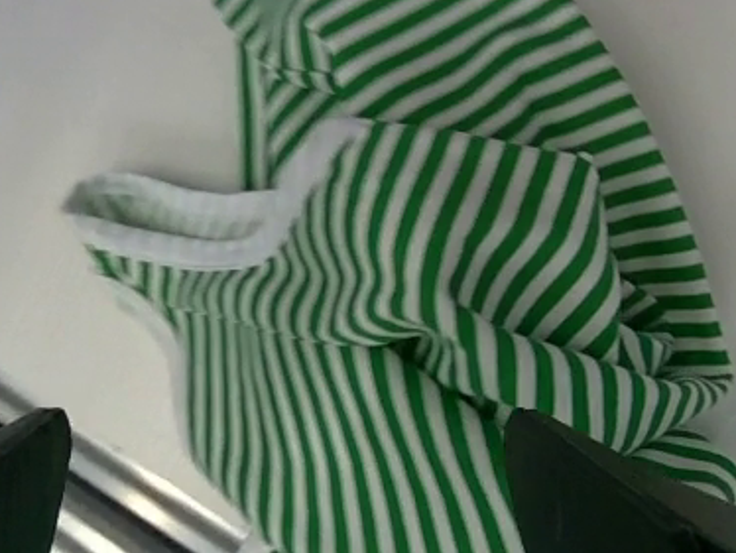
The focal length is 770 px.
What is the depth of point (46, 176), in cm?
35.4
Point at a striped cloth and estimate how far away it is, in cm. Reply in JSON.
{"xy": [453, 246], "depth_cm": 22.6}
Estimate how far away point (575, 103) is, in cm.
25.6
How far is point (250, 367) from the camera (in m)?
0.283
